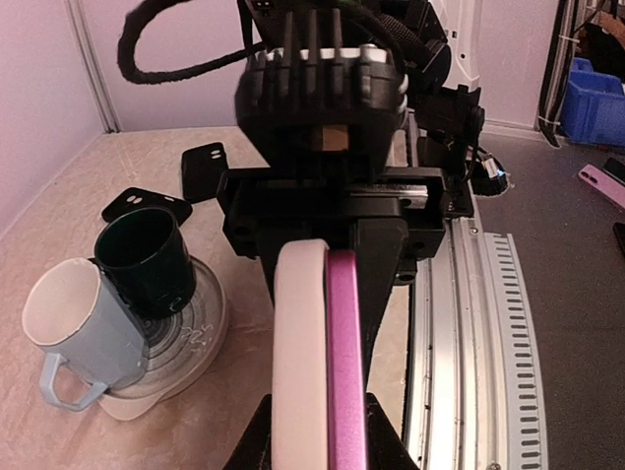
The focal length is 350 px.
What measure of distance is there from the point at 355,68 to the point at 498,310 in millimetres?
326

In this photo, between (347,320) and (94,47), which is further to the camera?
(94,47)

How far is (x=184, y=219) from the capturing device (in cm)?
45.9

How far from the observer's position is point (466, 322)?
31.4cm

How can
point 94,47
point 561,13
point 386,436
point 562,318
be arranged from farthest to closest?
point 94,47 → point 561,13 → point 562,318 → point 386,436

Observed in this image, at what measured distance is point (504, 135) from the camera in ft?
1.88

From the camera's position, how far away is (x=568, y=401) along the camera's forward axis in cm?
23.6

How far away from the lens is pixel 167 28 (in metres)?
0.60

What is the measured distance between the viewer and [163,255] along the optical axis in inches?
11.36

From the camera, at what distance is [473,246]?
1.264ft

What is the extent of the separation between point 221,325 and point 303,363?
26.7 centimetres

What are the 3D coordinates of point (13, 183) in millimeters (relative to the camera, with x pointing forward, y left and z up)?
(515, 606, 104)

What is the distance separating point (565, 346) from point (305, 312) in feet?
1.11

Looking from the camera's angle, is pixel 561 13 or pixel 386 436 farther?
pixel 561 13

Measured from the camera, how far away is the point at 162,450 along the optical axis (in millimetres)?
242

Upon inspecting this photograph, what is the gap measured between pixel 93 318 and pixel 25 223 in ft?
1.62

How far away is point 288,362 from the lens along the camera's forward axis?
0.233ft

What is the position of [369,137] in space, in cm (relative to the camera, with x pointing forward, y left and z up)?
(8.8, -1.5, 2.6)

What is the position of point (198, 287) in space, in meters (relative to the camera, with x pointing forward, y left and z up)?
(0.358, 0.123, -0.056)

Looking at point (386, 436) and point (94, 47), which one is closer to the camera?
point (386, 436)

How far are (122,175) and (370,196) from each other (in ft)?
1.90

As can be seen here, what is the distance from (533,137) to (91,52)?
1002 mm

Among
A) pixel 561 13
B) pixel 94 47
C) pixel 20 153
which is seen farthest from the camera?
pixel 94 47
